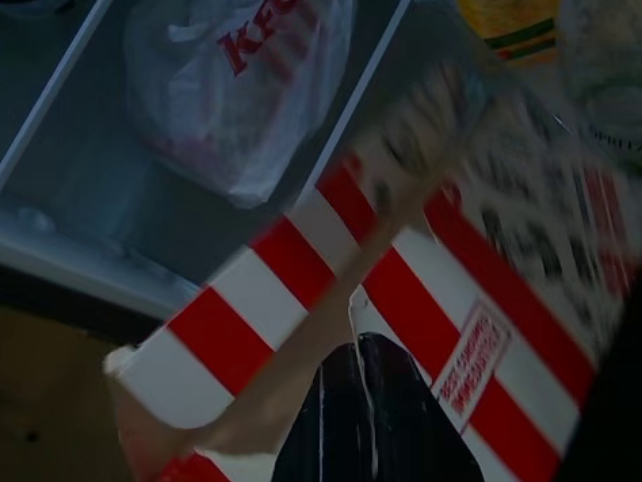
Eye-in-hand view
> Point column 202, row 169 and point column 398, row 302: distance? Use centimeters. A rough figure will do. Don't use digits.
Thirty-three centimetres
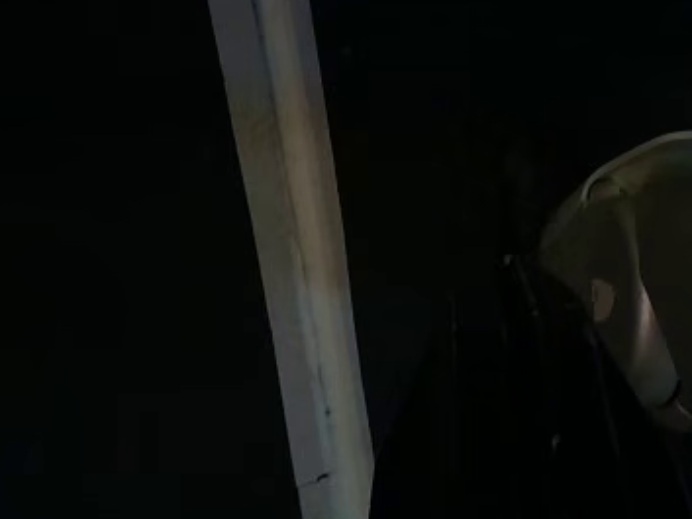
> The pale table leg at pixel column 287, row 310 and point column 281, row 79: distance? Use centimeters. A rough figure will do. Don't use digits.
Seventeen centimetres
